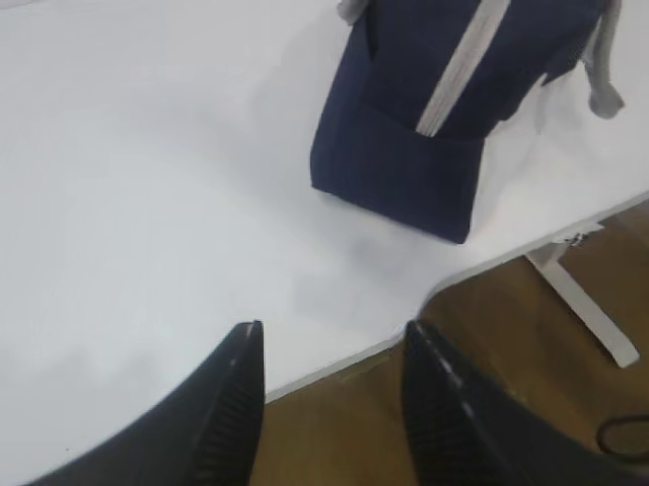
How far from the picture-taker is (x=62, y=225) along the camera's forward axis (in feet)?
1.364

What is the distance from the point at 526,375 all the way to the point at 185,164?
975 mm

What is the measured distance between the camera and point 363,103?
1.146ft

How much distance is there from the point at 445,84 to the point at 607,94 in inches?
5.98

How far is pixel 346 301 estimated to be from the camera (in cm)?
37.6

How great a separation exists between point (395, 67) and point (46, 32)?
1.588ft

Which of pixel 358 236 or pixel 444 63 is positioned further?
pixel 358 236

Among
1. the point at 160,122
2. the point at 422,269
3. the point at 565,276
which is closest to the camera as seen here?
the point at 422,269

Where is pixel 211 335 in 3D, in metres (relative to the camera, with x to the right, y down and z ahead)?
(-0.081, 0.078, 0.357)

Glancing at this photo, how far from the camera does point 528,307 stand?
4.085ft

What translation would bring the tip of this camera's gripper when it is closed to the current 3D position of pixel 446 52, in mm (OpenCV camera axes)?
(72, -142, 188)

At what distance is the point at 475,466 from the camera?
0.068 m

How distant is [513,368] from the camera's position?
45.09 inches

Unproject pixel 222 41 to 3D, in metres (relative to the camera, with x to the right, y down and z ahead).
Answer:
(-0.120, -0.219, 0.592)

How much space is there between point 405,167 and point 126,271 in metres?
0.228

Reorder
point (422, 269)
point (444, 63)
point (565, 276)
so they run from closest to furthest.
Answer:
point (444, 63), point (422, 269), point (565, 276)

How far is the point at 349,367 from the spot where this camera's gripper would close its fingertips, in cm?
24.6

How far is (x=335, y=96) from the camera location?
0.398 m

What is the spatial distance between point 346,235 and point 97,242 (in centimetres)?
20.2

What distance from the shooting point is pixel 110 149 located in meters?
0.474

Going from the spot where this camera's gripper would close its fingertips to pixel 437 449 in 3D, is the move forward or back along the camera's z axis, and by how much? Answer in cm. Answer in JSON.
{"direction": "back", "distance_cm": 2.9}

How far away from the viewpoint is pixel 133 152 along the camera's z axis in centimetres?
47.2

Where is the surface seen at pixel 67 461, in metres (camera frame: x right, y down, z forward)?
(-0.155, 0.142, 0.303)

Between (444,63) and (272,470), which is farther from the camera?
(272,470)

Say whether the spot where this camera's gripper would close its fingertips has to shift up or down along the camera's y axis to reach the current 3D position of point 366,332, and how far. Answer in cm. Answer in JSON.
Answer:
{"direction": "down", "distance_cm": 4.2}

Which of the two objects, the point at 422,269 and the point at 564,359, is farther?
the point at 564,359

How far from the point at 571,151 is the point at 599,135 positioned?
4.1cm
